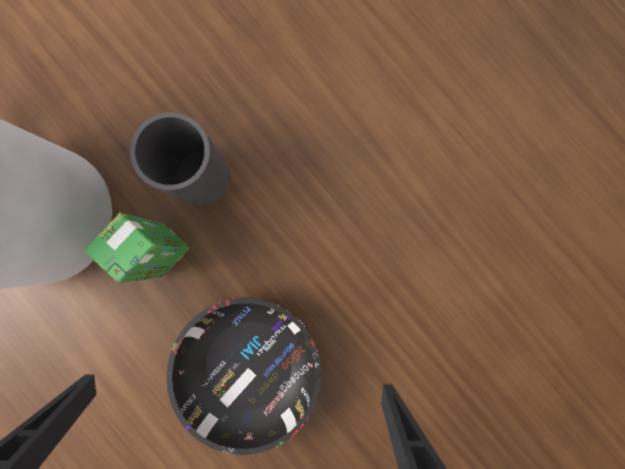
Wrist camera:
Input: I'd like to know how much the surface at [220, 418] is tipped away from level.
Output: 43°
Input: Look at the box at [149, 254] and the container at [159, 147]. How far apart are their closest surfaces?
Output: 1.8 centimetres
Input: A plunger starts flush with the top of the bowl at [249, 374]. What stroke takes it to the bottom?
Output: 1.9 centimetres
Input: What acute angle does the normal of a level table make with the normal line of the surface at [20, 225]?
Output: 90°
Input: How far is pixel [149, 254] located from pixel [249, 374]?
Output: 9.3 centimetres
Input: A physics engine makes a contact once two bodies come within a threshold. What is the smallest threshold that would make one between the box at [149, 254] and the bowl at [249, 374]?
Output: 3.1 centimetres
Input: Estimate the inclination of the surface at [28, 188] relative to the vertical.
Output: 0°
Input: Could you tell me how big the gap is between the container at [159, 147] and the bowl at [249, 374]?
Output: 5.6 centimetres
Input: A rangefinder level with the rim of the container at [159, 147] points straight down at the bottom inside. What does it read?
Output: 5.4 centimetres
